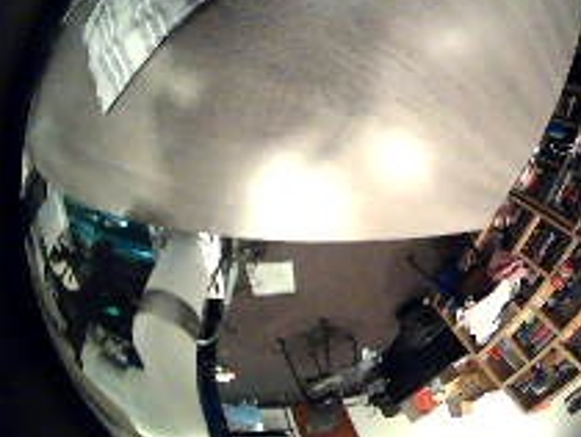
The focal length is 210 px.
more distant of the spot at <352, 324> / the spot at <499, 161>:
The spot at <352, 324>.
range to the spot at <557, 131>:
0.576 m.
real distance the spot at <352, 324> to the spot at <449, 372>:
1.215 m.
